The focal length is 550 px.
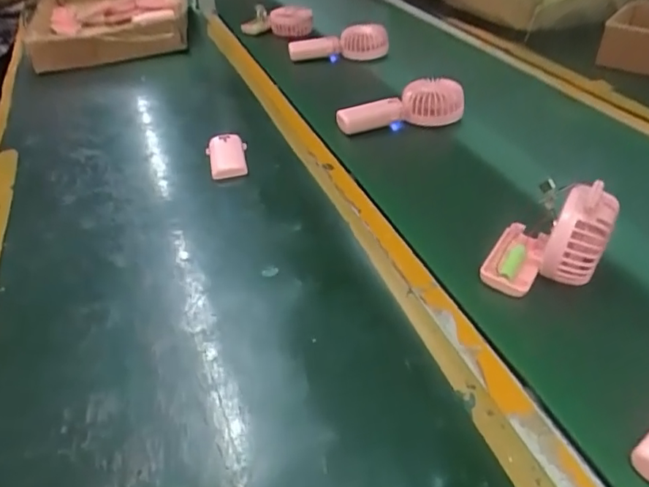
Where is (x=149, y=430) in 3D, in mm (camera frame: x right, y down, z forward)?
(-126, 134, 396)

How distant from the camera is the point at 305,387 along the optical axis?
16.47 inches

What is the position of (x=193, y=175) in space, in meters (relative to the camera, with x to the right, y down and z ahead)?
(-0.169, -0.087, 0.709)

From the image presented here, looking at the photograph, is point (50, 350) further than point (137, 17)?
No

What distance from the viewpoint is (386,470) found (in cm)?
36.3

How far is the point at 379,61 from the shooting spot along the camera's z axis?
104.3 cm

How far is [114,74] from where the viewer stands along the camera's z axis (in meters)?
1.010

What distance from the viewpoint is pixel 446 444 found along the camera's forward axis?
0.374m

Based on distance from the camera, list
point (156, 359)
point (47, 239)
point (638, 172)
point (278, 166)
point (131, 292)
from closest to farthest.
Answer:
point (156, 359) < point (131, 292) < point (47, 239) < point (278, 166) < point (638, 172)

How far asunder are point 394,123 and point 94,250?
0.432 meters

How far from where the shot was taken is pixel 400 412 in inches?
15.70

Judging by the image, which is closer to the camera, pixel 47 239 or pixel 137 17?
pixel 47 239

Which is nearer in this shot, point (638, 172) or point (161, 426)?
point (161, 426)

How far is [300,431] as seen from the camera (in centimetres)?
38.9

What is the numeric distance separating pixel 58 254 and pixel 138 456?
0.914 feet

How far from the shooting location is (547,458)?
0.367 metres

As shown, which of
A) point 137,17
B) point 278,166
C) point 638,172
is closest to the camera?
point 278,166

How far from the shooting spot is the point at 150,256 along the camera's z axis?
1.814 feet

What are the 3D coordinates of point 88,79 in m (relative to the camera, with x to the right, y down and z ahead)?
(-0.427, -0.296, 0.993)

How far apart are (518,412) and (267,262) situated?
10.25 inches

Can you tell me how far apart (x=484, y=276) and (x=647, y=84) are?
29.53 inches

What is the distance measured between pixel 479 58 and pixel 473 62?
11mm

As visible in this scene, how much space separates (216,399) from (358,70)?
0.795 metres
